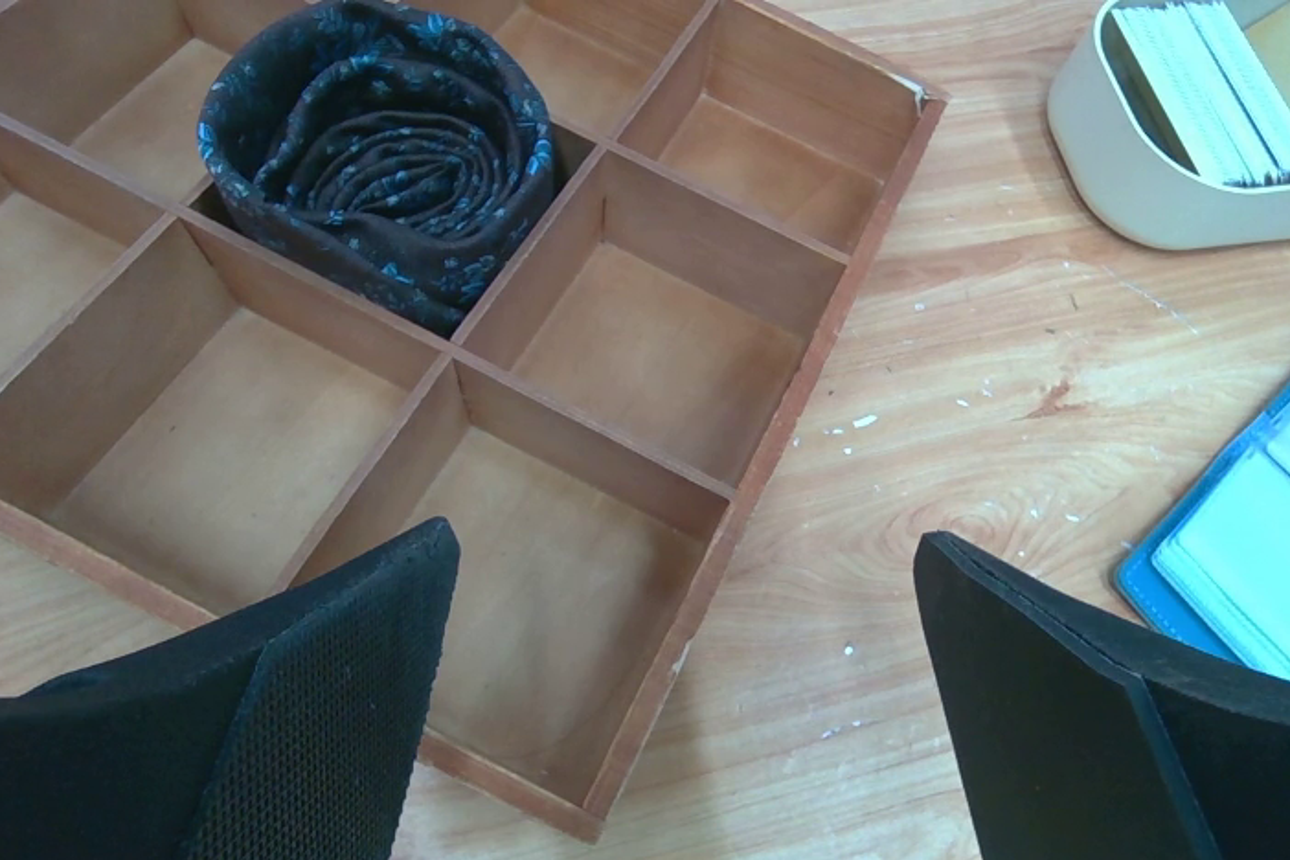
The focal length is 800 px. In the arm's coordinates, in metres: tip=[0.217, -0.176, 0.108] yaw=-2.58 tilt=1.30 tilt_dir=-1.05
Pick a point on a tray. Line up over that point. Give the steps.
Tray: at (175, 414)
Where the gripper would land: (643, 640)
Gap right in the picture ≈ -0.142 m
Gap up in the picture ≈ 0.059 m
Picture right, in the arm's axes = (cos(yaw), sin(yaw)) = (cos(-2.58), sin(-2.58)) = (-0.846, -0.533)
Picture up, in the arm's axes = (-sin(yaw), cos(yaw)) = (0.533, -0.846)
Move = gap right * picture right + gap up * picture up = -0.142 * (-0.846, -0.533) + 0.059 * (0.533, -0.846) = (0.152, 0.026) m
New position = tip + move = (0.217, -0.176) + (0.152, 0.026) = (0.369, -0.150) m
Distance to move = sqrt(0.152^2 + 0.026^2) = 0.154 m
Already lined up (within 0.02 m)? 0.154 >= 0.02, so no
